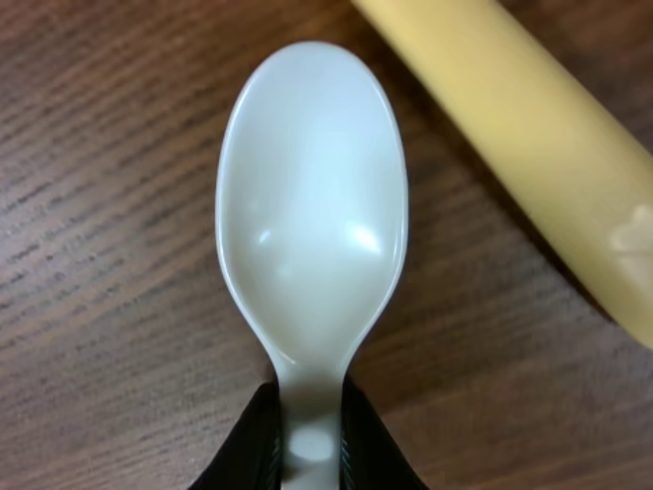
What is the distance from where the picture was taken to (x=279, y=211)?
3.07 inches

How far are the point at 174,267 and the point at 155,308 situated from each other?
0.034 feet

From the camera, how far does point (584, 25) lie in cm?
7.3

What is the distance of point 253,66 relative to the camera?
76mm

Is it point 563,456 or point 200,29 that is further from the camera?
point 563,456

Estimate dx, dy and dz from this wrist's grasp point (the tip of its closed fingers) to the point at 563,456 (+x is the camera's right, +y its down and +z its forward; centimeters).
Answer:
(5.7, 1.3, 0.5)

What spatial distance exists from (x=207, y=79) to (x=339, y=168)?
0.03 meters

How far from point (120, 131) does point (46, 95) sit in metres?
0.01

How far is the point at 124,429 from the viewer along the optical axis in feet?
0.33

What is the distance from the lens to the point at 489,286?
0.288 feet

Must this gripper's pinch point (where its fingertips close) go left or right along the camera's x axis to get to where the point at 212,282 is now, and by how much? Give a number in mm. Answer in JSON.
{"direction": "left", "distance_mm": 19}

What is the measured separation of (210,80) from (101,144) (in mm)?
24

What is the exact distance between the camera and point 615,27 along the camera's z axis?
0.241 feet

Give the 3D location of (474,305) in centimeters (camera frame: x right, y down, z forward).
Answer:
(2.9, 1.2, 8.9)

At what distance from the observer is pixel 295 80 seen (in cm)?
7.2

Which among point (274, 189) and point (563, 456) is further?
point (563, 456)

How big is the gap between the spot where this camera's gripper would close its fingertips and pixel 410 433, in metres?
0.02

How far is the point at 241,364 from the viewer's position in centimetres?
9.5

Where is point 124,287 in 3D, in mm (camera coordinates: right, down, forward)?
(-42, 9, 90)

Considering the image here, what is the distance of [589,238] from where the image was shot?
0.07 meters

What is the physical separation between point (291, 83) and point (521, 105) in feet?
0.12

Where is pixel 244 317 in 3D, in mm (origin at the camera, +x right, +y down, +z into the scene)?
(-17, 15, 91)

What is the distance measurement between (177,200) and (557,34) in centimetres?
7.3
